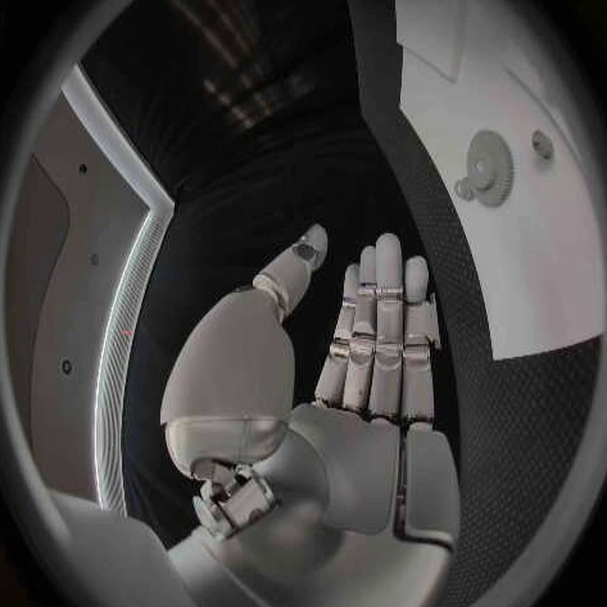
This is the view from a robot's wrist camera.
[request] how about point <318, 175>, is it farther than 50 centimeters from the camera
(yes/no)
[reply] yes
